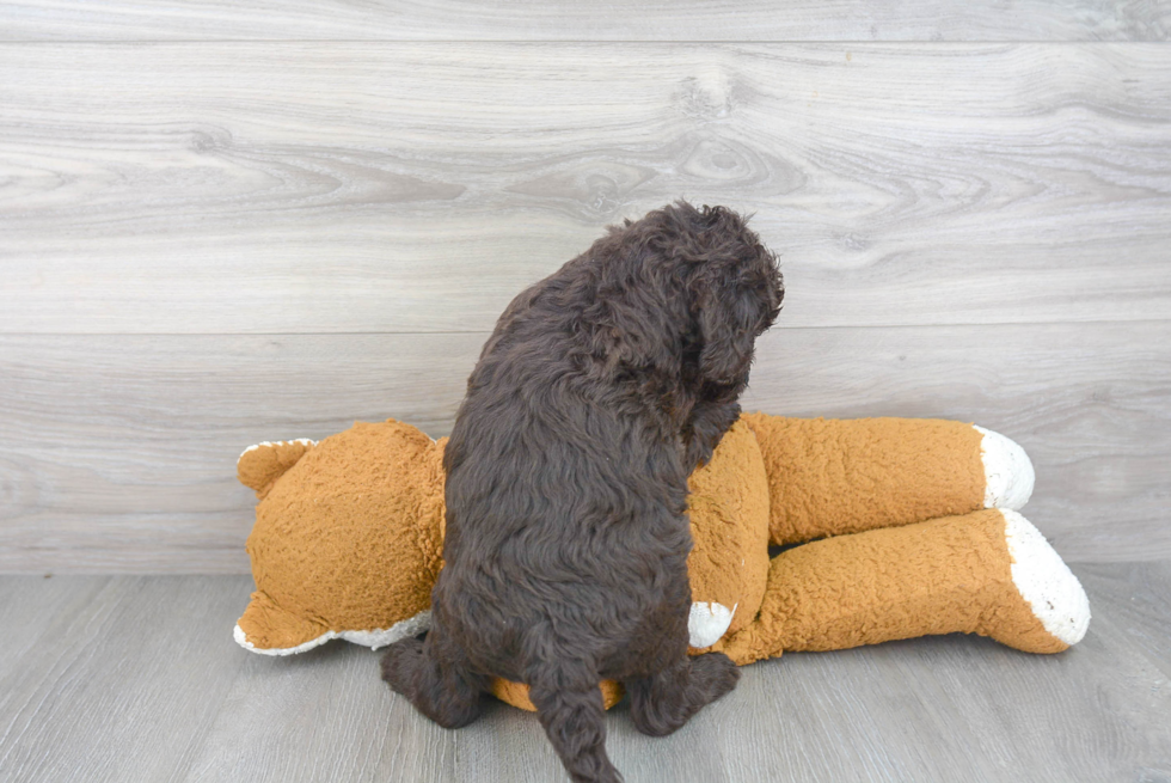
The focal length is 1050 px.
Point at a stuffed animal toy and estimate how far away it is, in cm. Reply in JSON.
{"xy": [743, 503], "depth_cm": 68.0}
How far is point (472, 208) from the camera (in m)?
0.735
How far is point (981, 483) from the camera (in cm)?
70.9
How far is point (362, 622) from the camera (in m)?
0.680
